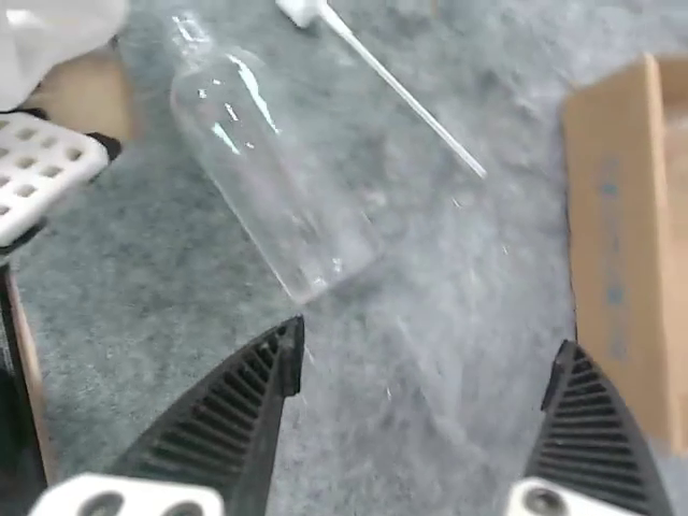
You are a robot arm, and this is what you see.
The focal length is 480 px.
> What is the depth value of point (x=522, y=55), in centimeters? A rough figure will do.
24
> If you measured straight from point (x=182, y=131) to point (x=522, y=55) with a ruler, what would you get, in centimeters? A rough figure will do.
17
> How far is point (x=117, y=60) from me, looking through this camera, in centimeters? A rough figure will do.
20
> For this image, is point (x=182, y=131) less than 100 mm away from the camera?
no
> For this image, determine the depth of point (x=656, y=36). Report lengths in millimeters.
260
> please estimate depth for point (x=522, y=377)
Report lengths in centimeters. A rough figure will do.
24
